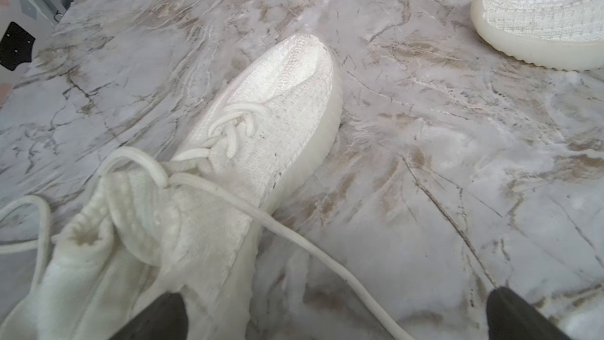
tell me up or down in the wrist image to point at the shoe near 567,22 Up
What direction, left or right, puts the gripper in line with the shoe near 567,22? Right
Would the shoe near 567,22 remain out ahead of the end effector after it moves 400 mm forward? No
